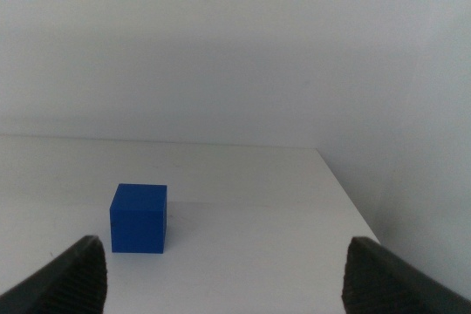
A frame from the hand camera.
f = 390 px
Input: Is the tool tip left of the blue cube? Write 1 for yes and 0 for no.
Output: 0
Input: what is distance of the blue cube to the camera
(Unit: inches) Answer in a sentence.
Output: From the viewpoint of this photo, the blue cube is 14.7 in away.
